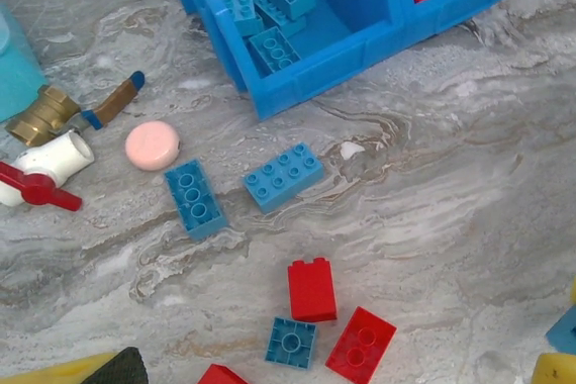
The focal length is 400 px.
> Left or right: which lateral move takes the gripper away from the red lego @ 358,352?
left
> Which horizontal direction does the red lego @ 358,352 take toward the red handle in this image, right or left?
left
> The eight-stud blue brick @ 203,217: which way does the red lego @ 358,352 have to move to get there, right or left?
left
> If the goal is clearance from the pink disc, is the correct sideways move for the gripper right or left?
right
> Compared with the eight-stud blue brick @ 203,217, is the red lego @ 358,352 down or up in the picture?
down
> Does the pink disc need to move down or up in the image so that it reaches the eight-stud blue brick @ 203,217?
down
